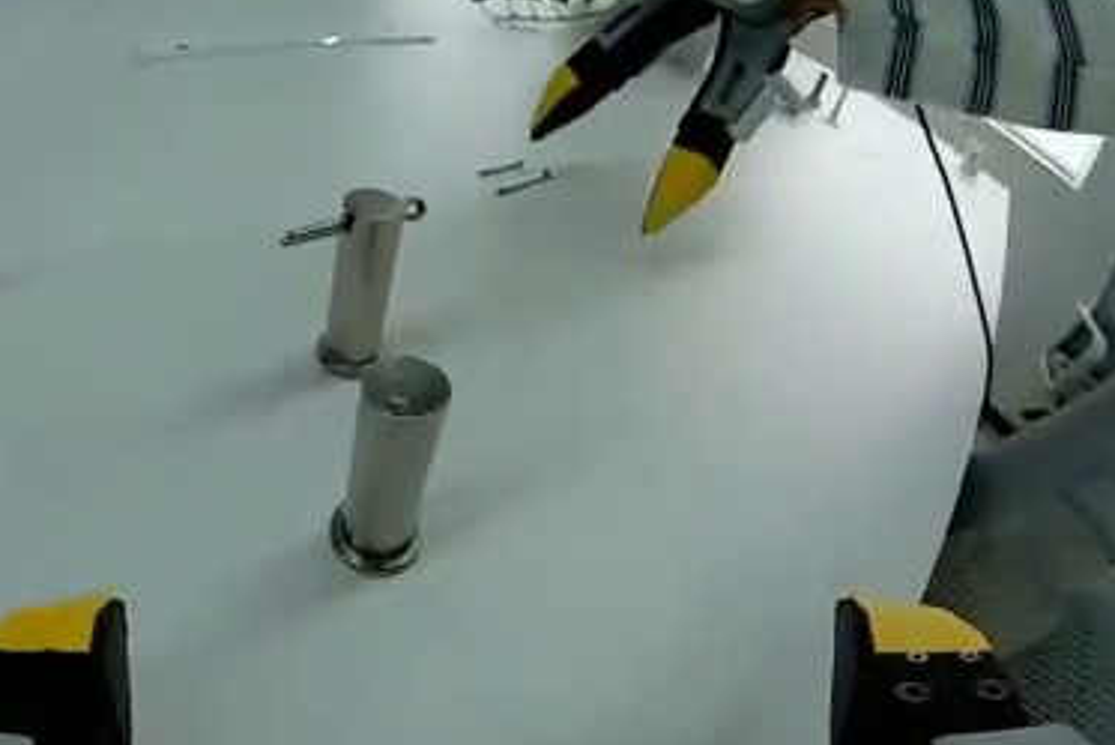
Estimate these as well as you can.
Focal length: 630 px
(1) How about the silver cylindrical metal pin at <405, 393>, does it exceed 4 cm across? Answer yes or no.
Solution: No.
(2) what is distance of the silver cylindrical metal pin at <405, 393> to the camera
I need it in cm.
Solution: 13.4
